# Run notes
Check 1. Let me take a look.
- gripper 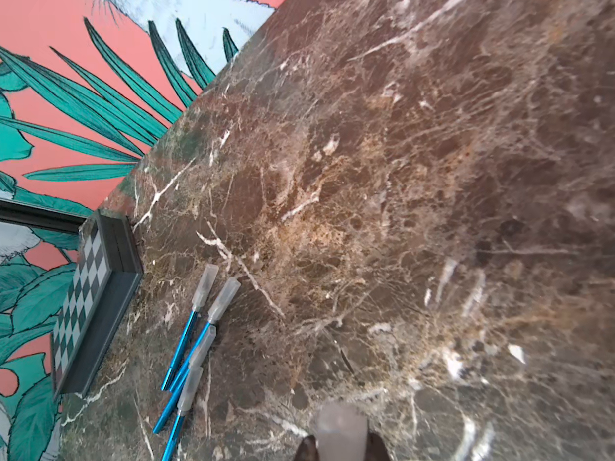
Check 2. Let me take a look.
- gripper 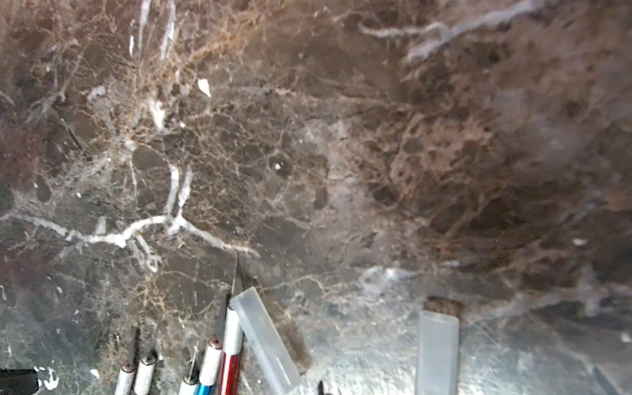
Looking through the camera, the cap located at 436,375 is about 0.128 metres away.
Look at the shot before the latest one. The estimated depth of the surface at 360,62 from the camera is 0.252 metres.
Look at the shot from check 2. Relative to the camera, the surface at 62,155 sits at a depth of 0.208 metres.
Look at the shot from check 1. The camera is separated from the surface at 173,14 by 0.389 metres.
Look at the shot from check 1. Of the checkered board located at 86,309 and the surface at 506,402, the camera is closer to the surface at 506,402.
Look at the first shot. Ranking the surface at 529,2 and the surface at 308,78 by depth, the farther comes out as the surface at 308,78.
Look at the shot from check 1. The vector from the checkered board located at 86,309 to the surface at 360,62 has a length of 0.462 metres.
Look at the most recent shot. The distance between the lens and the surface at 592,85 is 0.109 metres.
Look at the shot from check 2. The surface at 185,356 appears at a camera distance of 0.185 metres.
